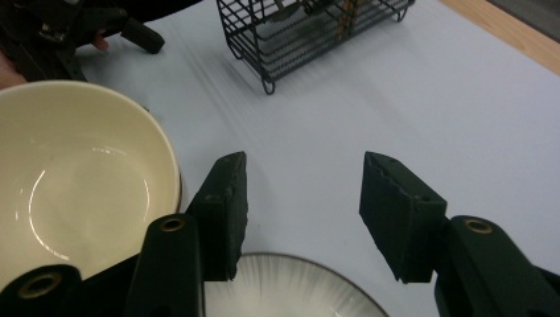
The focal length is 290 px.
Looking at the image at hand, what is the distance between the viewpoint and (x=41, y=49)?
0.228 metres

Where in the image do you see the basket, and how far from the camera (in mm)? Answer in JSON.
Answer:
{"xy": [311, 33], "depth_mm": 331}

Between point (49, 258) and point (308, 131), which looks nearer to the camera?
point (49, 258)

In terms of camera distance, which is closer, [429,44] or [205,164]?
[205,164]

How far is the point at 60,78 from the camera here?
0.763 ft

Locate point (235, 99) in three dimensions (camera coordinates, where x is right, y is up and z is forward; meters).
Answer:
(-0.044, 0.059, 0.292)

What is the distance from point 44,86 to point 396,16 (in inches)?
14.03

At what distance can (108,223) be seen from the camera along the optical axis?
19.3 centimetres

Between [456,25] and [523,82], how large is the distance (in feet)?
0.327

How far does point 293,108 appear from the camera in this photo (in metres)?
0.284

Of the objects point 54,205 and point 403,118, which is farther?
point 403,118

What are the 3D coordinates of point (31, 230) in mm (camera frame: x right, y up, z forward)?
(-153, -45, 176)

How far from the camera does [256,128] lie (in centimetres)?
27.4

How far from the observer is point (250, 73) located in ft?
1.015

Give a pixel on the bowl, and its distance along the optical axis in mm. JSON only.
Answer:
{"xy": [79, 178], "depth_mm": 197}

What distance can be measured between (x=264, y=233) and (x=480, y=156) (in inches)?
7.92

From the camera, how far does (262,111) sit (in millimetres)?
284

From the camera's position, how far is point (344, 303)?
0.175 m

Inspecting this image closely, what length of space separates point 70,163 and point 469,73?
37.2 cm
